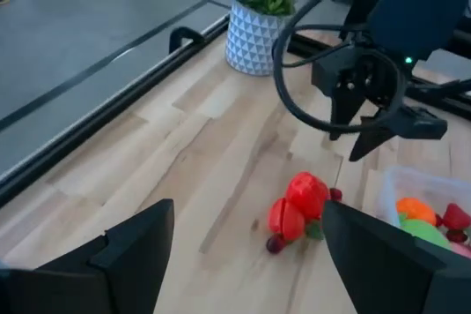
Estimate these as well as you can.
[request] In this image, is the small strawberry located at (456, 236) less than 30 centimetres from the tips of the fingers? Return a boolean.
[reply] False
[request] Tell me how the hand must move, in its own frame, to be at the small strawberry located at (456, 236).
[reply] Right: 29.6 centimetres, down: 16.4 centimetres, forward: 22.0 centimetres
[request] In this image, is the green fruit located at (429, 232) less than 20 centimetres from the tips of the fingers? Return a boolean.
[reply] False
